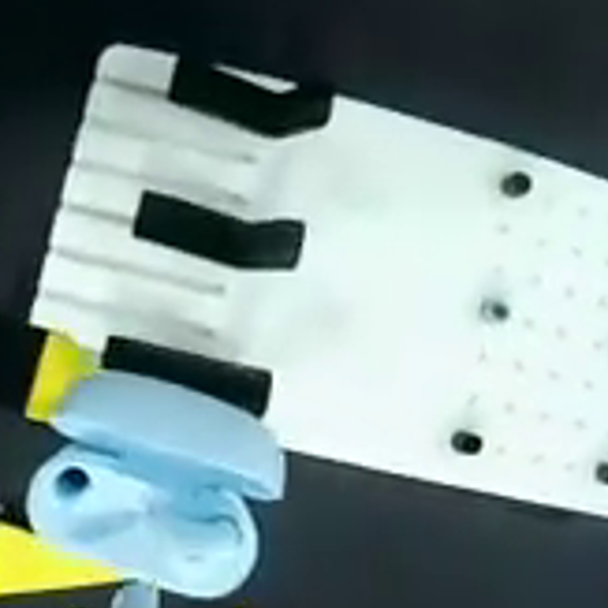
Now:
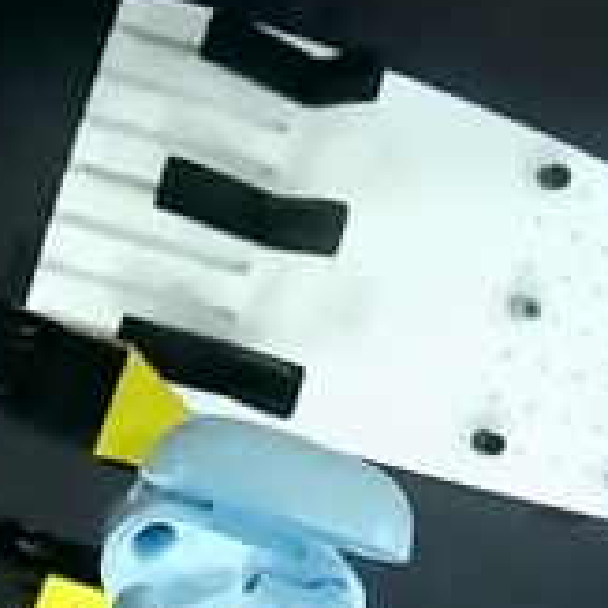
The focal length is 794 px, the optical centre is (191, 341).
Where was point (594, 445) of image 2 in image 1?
[578, 442]
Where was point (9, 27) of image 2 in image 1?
[2, 86]
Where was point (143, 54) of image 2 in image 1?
[122, 102]
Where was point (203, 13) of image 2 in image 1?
[168, 59]
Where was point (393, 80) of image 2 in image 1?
[345, 105]
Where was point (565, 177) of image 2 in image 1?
[527, 184]
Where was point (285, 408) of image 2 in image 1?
[256, 408]
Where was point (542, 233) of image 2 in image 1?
[509, 239]
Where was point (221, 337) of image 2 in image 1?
[200, 352]
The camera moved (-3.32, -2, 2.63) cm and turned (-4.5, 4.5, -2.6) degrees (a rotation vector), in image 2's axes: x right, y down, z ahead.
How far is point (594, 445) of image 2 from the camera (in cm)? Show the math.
In image 1: (578, 442)
Lens distortion: too large to triangulate
Estimated depth ≈ 33.2 cm
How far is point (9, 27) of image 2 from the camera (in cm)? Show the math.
In image 1: (2, 86)
Lens distortion: too large to triangulate
Estimated depth ≈ 30.1 cm
